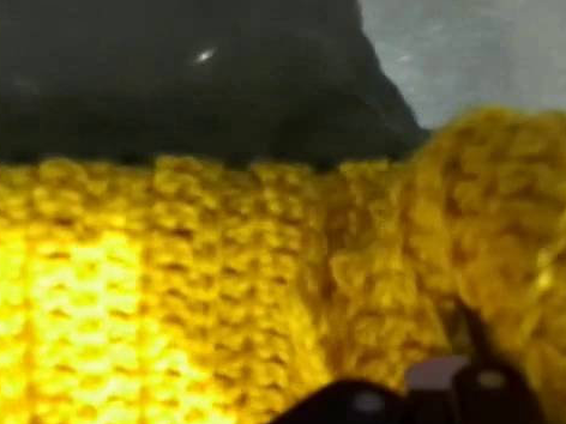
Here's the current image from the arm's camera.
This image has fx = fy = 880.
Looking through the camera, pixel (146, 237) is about 18.0 cm away.
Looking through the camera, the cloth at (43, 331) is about 17.7 cm away.
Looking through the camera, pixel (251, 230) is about 18.3 cm away.
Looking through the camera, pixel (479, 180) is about 15.6 cm away.
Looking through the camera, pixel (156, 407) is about 17.9 cm away.
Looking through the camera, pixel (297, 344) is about 18.0 cm away.
